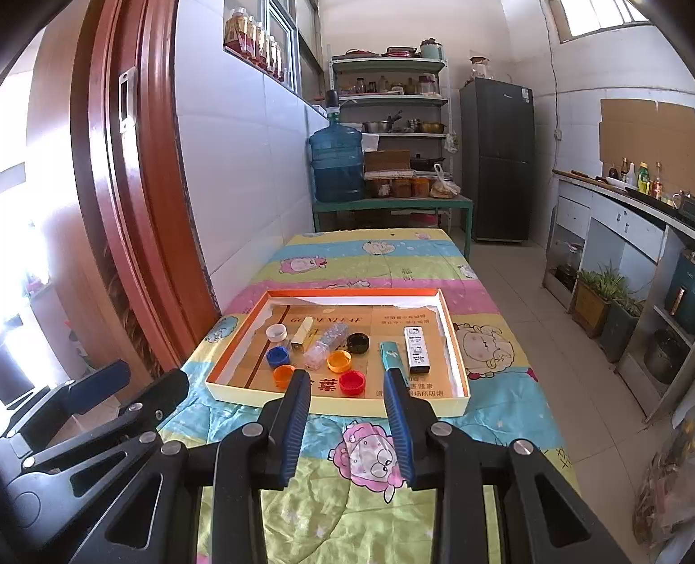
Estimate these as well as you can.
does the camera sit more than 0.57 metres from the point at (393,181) Yep.
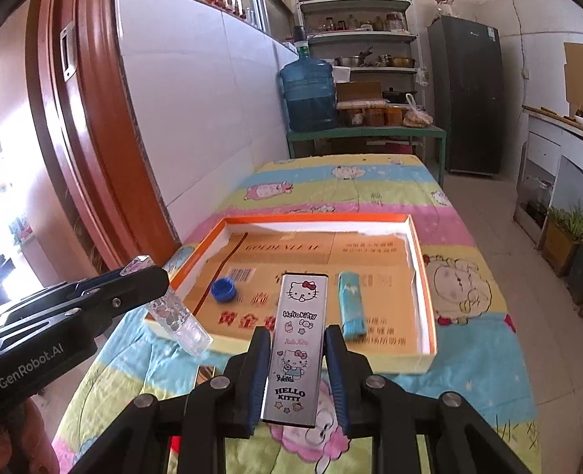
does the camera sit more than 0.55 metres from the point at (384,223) Nope.
